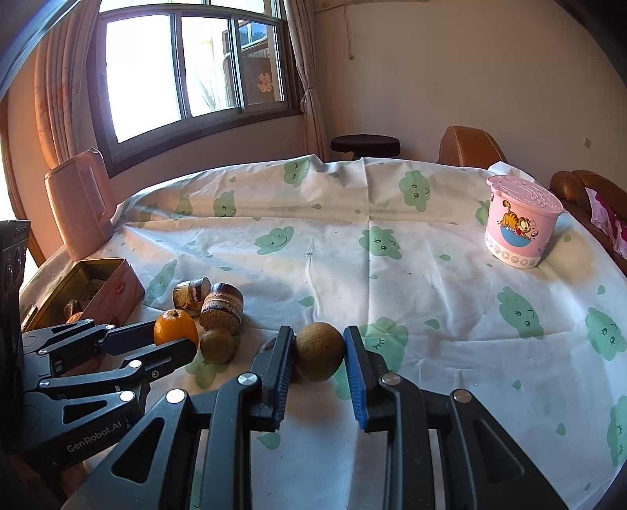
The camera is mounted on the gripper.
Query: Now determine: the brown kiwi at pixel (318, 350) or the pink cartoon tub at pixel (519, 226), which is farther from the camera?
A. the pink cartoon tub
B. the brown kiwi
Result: A
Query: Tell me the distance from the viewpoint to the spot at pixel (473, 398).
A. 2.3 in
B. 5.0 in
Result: A
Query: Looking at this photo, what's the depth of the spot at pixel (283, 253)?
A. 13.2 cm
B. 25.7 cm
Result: B
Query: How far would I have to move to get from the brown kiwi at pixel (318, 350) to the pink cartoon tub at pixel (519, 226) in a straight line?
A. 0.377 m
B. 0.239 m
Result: B
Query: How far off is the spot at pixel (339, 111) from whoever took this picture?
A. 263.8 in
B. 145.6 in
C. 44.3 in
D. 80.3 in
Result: D
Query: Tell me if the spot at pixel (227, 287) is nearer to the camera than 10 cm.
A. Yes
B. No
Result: B
